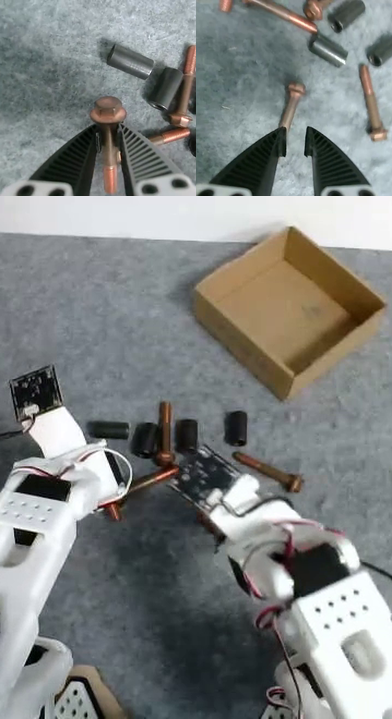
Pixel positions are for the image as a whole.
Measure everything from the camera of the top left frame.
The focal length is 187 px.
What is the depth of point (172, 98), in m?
0.153
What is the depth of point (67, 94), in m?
0.146
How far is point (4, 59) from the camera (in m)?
0.137
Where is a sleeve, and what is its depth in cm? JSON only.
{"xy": [130, 61], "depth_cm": 14.5}
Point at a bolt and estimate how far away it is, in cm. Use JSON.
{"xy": [108, 114], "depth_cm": 11.2}
